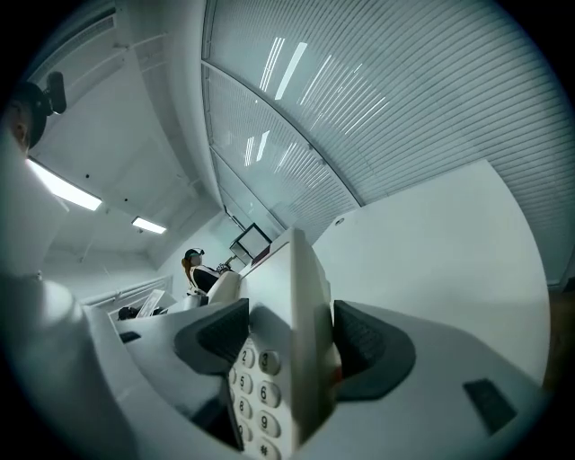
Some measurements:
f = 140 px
Comparing the point at (305, 326) and the point at (375, 290), the more distant object is the point at (375, 290).
Compared with the point at (403, 291), the point at (201, 125) is farther from the lens by 38.2 in.
Seen from the camera, of the point at (205, 203) and the point at (367, 192) the further one is the point at (205, 203).
The distance between the lens and the point at (256, 273) is 4.8 in.
Measured point to point, the point at (205, 203) and the point at (375, 290) are 197.0 in apart.
